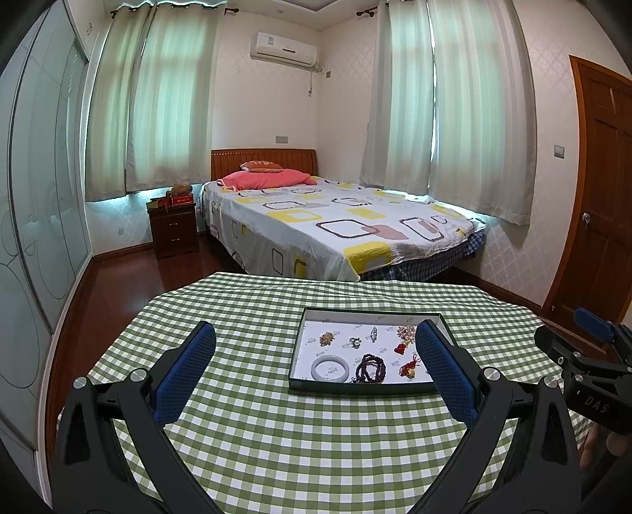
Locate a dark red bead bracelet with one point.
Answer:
(370,367)

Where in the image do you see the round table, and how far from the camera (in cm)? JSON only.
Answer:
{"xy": [277, 427], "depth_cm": 29.6}

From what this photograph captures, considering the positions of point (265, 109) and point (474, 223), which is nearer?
point (474, 223)

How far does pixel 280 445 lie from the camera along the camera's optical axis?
0.874 ft

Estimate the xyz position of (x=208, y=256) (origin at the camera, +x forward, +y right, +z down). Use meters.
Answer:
(2.066, -0.982, 0.007)

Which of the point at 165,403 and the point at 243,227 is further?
the point at 243,227

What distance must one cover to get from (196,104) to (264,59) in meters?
1.022

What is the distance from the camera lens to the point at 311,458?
249mm

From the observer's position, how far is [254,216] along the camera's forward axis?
1.261m

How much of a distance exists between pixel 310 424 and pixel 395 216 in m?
1.211

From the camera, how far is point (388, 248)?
2.826 ft

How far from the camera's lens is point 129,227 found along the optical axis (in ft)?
6.312

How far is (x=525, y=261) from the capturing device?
130.0 centimetres

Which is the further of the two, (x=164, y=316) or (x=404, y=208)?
(x=404, y=208)

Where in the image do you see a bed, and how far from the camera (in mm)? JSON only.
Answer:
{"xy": [336, 229], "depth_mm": 979}

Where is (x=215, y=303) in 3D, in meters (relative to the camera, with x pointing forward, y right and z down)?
(0.587, -0.263, 0.126)

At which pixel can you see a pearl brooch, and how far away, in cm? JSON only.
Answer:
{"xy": [406, 332], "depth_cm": 50.4}

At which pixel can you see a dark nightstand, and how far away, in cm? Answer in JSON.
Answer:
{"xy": [174, 229], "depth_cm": 193.3}

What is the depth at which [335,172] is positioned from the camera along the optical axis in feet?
9.215

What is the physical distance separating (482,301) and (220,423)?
795mm

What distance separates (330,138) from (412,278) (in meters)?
2.302

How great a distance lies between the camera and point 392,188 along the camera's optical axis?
6.831ft

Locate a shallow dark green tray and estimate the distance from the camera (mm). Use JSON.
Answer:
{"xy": [358, 388], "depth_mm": 348}
